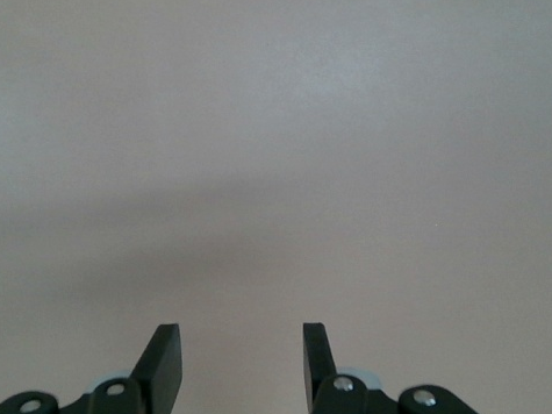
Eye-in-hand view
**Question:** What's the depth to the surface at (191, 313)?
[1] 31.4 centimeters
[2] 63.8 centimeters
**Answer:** 2

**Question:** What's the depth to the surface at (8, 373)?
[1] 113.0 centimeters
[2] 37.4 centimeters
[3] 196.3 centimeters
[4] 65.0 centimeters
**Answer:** 4

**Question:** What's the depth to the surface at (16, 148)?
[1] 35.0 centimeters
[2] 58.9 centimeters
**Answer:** 2

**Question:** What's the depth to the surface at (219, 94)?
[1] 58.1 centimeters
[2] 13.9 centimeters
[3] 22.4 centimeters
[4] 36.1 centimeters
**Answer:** 1

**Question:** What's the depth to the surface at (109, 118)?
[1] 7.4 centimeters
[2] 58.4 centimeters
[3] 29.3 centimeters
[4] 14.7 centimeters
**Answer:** 2

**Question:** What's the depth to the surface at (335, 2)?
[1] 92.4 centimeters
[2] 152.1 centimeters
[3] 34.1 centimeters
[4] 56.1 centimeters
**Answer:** 4

